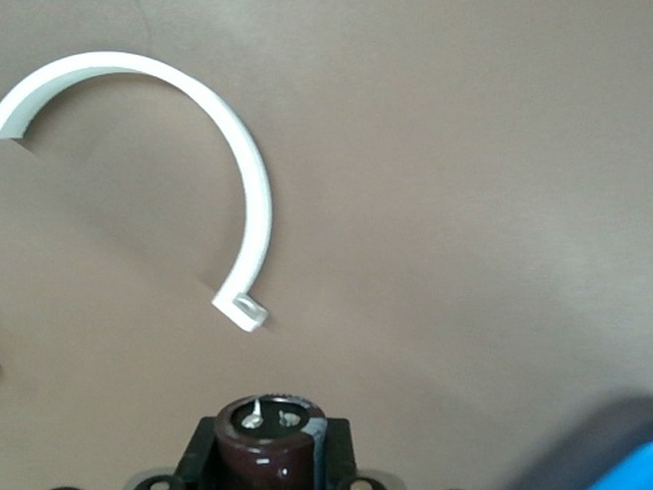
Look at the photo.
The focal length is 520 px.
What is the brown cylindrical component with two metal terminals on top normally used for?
storing electrical charge
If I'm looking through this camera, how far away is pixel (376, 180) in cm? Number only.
29
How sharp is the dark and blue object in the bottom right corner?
It looks blurry and out of focus.
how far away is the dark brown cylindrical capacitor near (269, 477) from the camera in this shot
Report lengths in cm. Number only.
13
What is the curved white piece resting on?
a plain brownish-beige surface
